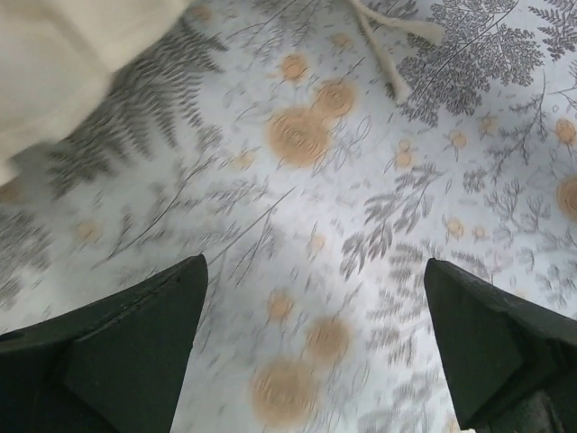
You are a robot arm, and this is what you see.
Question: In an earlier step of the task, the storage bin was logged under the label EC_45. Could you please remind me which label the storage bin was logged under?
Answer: EC_45

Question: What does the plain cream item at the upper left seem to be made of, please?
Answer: Fabric

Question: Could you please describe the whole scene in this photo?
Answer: A pale surface printed with grey leaves and sprigs and orange-tan round motifs fills most of the view. A plain cream item that looks like fabric lies at the upper left, and pale cord-like strands reach in from the top edge. Two dark gripper fingers show at the lower left and lower right.

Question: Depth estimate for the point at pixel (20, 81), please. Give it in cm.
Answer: 15.9 centimetres

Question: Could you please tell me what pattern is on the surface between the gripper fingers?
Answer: Grey leaves and orange-tan round motifs

